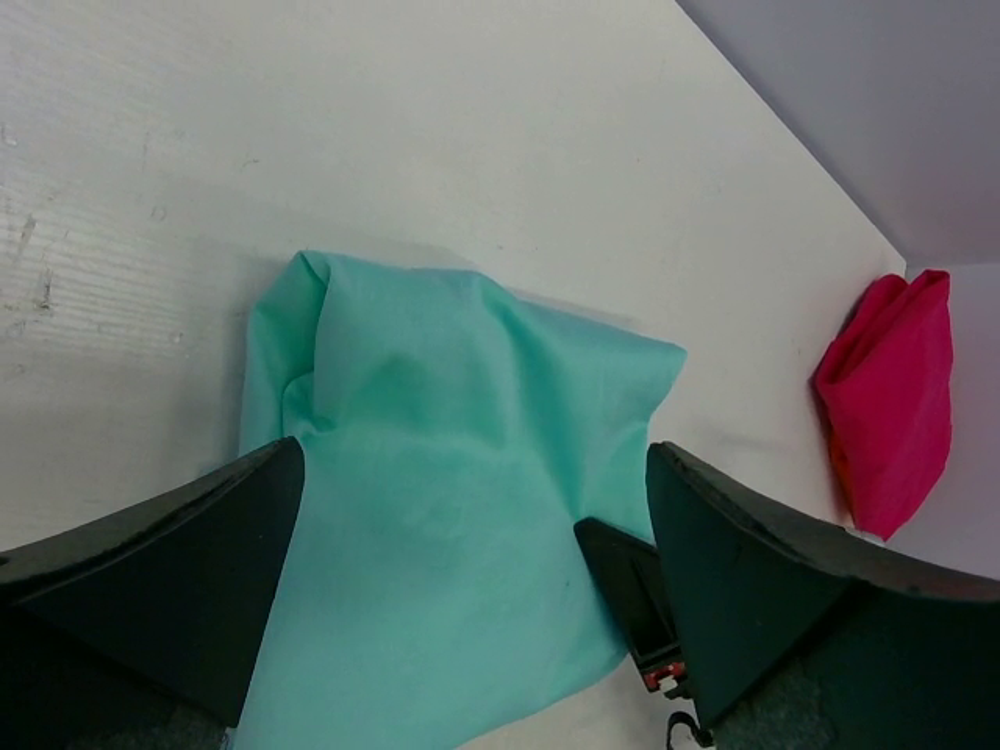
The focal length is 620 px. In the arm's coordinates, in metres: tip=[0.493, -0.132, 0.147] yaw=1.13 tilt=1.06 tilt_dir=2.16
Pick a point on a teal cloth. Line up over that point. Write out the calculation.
Teal cloth: at (466, 417)
Going straight down, the gripper lands at: (286, 416)
Gap right in the picture ≈ 0.082 m
Gap up in the picture ≈ -0.005 m
Picture right, in the arm's axes = (cos(yaw), sin(yaw)) = (cos(1.13), sin(1.13)) = (0.427, 0.904)
Picture up, in the arm's axes = (-sin(yaw), cos(yaw)) = (-0.904, 0.427)
Move = gap right × picture right + gap up × picture up = 0.082 × (0.427, 0.904) + (-0.005) × (-0.904, 0.427) = (0.040, 0.072) m
Target = tip + move = (0.493, -0.132) + (0.040, 0.072) = (0.533, -0.060) m
Length of the move = √(0.040² + 0.072²) = 0.082 m
Lined up before moving (within 0.02 m)? 0.082 ≥ 0.02, so no
